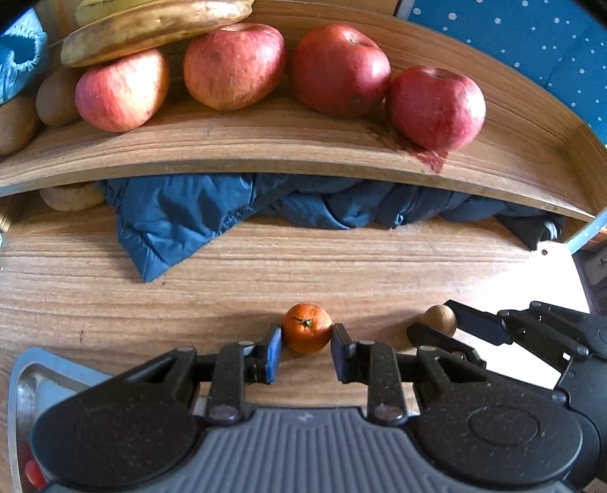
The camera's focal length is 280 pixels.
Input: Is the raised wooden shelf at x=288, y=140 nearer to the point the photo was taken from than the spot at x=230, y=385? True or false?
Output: False.
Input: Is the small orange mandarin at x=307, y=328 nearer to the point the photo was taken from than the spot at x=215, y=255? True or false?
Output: True.
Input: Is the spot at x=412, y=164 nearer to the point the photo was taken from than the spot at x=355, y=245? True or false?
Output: True.
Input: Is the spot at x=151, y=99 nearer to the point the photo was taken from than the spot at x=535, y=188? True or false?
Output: True.
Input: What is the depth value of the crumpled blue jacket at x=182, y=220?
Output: Roughly 153 mm.
